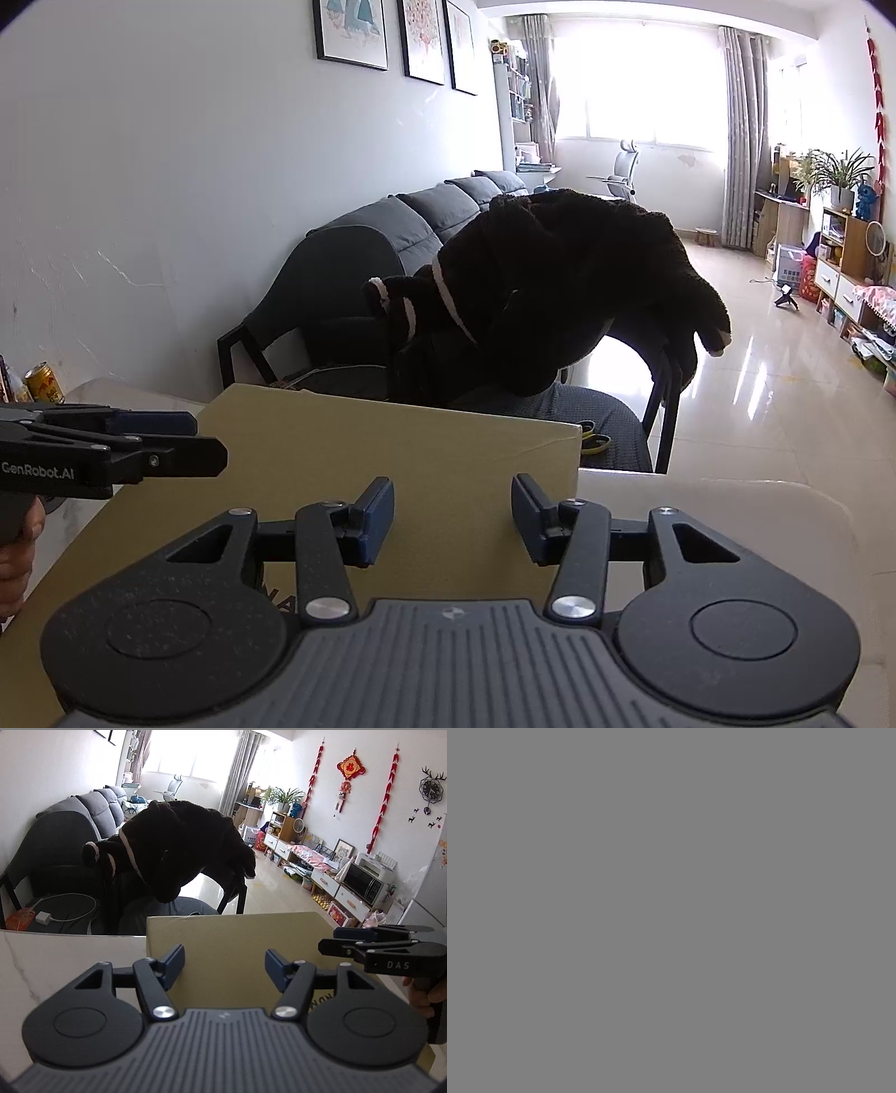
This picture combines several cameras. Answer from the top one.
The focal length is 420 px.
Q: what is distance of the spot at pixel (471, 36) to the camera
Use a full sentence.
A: The z-distance from the camera to the spot at pixel (471, 36) is 2.30 meters.
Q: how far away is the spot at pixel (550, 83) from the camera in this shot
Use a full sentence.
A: The spot at pixel (550, 83) appears at a camera distance of 3.42 meters.
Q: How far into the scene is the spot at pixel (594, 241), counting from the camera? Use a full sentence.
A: The scene depth at the spot at pixel (594, 241) is 0.74 meters.
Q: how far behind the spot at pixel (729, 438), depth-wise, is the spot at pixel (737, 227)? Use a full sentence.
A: Depth-wise, the spot at pixel (737, 227) exceeds the spot at pixel (729, 438) by 2.03 meters.
